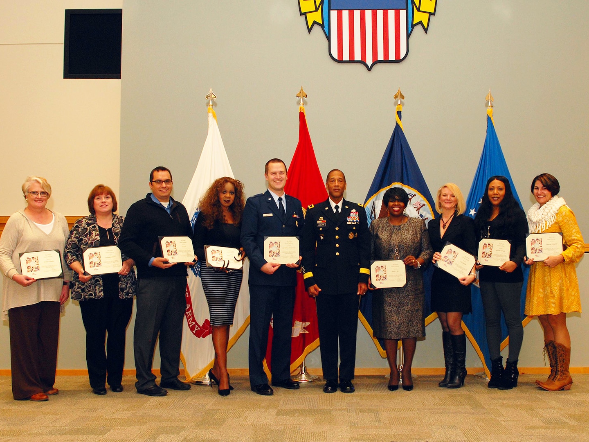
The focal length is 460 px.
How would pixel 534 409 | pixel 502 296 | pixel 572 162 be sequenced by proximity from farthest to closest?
pixel 572 162, pixel 502 296, pixel 534 409

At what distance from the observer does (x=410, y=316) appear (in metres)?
3.64

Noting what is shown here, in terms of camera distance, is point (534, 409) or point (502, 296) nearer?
point (534, 409)

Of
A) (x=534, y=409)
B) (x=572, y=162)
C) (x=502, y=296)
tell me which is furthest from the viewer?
(x=572, y=162)

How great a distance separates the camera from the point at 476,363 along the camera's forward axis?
176 inches

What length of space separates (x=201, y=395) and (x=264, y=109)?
2778 mm

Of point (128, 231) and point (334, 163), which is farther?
point (334, 163)

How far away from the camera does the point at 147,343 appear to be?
11.8ft

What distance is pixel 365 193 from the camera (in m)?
4.68

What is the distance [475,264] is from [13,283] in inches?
140

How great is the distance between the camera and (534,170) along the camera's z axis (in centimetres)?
464

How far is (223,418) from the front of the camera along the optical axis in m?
2.95

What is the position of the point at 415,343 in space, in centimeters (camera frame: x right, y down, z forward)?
(96, 97, 367)

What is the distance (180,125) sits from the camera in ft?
15.4

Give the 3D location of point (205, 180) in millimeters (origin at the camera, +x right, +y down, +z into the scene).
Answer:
(-836, -377, 4326)

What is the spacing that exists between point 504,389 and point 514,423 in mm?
905

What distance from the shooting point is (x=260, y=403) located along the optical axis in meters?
3.31

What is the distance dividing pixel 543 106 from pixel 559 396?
279 cm

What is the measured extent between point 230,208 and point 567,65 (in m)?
3.71

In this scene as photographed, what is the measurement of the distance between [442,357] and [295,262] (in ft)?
6.72

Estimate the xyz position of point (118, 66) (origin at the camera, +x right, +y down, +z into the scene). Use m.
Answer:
(-2.07, -1.81, 5.42)

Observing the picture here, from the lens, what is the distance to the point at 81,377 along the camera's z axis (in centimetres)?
440
